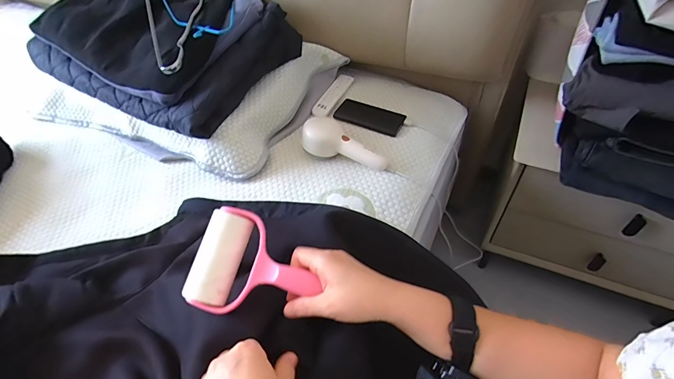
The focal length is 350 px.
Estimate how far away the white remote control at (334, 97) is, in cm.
81.7
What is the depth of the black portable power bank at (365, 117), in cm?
77.0
